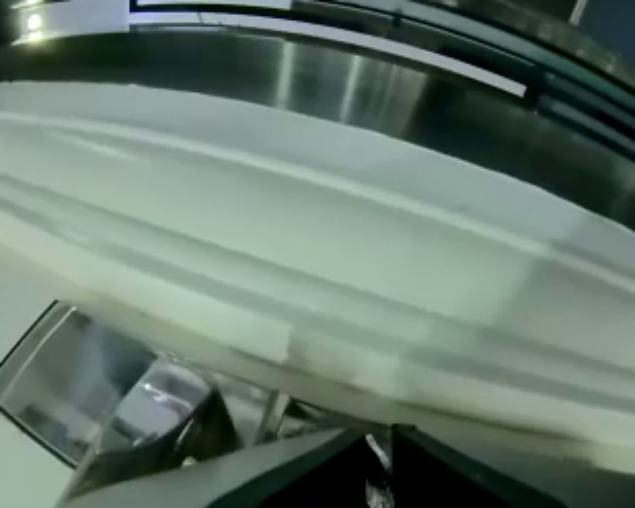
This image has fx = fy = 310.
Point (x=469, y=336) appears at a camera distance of 13.6 centimeters.
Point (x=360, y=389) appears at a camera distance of 13.9 centimeters.
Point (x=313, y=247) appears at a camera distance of 16.3 centimeters.
